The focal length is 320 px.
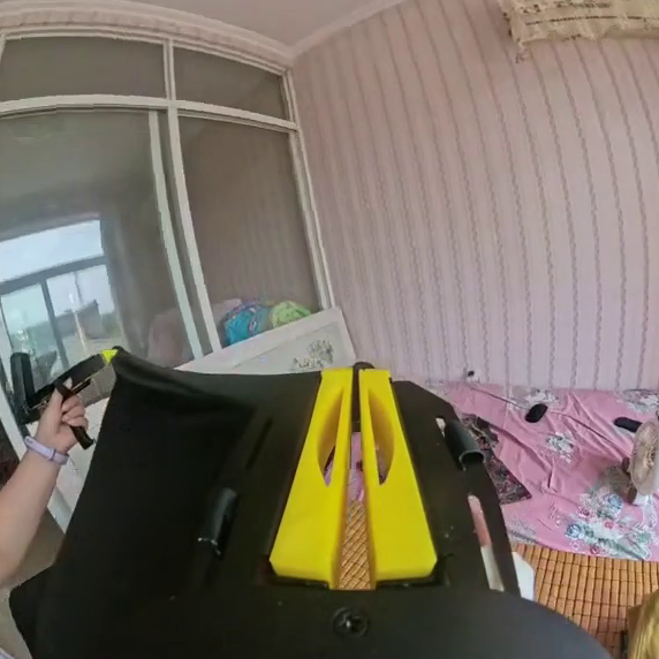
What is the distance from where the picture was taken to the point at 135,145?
1332 millimetres

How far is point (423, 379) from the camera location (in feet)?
6.313

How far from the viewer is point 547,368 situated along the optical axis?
151.7 cm

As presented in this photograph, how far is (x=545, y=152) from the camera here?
126.6cm

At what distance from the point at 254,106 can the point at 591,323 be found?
2359 millimetres

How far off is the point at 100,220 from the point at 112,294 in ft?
1.151

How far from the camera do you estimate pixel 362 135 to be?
1.805 meters

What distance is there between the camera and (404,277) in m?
1.898

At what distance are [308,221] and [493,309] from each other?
1.290m

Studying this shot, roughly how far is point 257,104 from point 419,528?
2.400m

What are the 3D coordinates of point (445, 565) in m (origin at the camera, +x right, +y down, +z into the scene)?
(0.022, 0.046, 0.050)

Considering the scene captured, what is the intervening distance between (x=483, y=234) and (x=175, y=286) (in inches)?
62.86

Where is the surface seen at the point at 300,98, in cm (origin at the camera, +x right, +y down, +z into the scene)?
(-22.8, -161.5, 196.6)

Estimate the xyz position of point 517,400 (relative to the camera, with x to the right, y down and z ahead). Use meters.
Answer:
(0.987, 0.353, 1.483)

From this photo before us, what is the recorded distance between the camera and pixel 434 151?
1.592 m

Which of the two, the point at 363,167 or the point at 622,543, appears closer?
the point at 622,543

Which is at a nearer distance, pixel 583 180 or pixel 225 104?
pixel 583 180

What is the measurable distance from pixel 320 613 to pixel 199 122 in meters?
2.105

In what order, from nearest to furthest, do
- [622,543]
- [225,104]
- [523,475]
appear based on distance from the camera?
[622,543]
[523,475]
[225,104]

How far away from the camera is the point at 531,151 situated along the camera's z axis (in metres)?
1.305

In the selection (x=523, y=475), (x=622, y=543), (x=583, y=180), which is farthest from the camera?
(x=583, y=180)

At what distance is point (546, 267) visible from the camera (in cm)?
142.1

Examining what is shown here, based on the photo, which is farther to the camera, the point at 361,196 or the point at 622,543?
the point at 361,196
